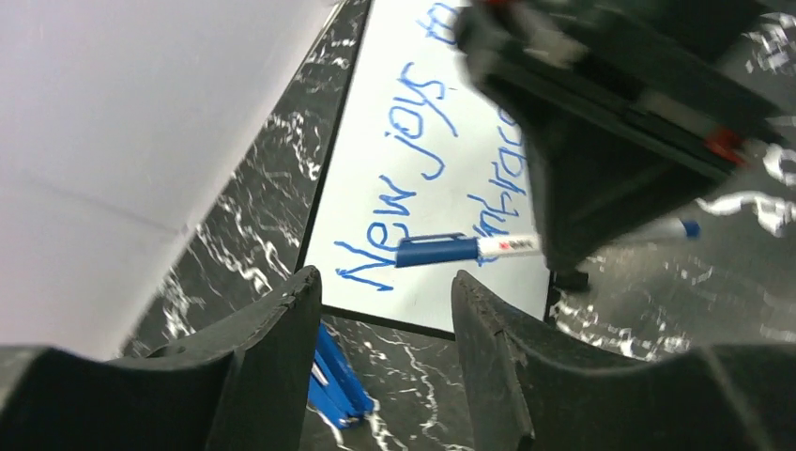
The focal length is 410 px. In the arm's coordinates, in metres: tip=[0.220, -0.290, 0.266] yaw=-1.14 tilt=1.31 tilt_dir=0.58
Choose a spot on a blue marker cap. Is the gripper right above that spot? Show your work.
Blue marker cap: pixel (429, 249)
Spot straight below the gripper: (524, 348)
Offset right in the image: about 0.000 m
Offset up in the image: about 0.025 m
Image right, in the arm's axes = (cos(yaw), sin(yaw)) = (cos(-1.14), sin(-1.14)) = (0.418, -0.909)
Image up, in the arm's axes = (-sin(yaw), cos(yaw)) = (0.909, 0.418)
Move = offset right * image right + offset up * image up = 0.000 * (0.418, -0.909) + 0.025 * (0.909, 0.418) = (0.023, 0.010) m
Target = tip + move = (0.220, -0.290) + (0.023, 0.010) = (0.243, -0.280) m
Length of the move = sqrt(0.023^2 + 0.010^2) = 0.025 m
Lined up (within 0.02 m)? 0.025 >= 0.02, so no
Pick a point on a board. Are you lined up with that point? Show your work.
Board: pixel (426, 176)
Spot straight below the gripper: (524, 348)
Offset right in the image: about -0.031 m
Offset up in the image: about 0.111 m
Image right, in the arm's axes = (cos(yaw), sin(yaw)) = (cos(-1.14), sin(-1.14)) = (0.418, -0.909)
Image up, in the arm's axes = (-sin(yaw), cos(yaw)) = (0.909, 0.418)
Move = offset right * image right + offset up * image up = -0.031 * (0.418, -0.909) + 0.111 * (0.909, 0.418) = (0.088, 0.075) m
Target = tip + move = (0.220, -0.290) + (0.088, 0.075) = (0.308, -0.215) m
Length of the move = sqrt(0.088^2 + 0.075^2) = 0.116 m
Lined up (within 0.02 m)? 0.116 >= 0.02, so no
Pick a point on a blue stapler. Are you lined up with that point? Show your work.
Blue stapler: pixel (338, 396)
Spot straight below the gripper: (524, 348)
Offset right in the image: about -0.179 m
Offset up in the image: about -0.041 m
Image right, in the arm's axes = (cos(yaw), sin(yaw)) = (cos(-1.14), sin(-1.14)) = (0.418, -0.909)
Image up, in the arm's axes = (-sin(yaw), cos(yaw)) = (0.909, 0.418)
Move = offset right * image right + offset up * image up = -0.179 * (0.418, -0.909) + (-0.041) * (0.909, 0.418) = (-0.112, 0.146) m
Target = tip + move = (0.220, -0.290) + (-0.112, 0.146) = (0.108, -0.144) m
Length of the move = sqrt((-0.112)^2 + 0.146^2) = 0.184 m
Lined up (within 0.02 m)? 0.184 >= 0.02, so no
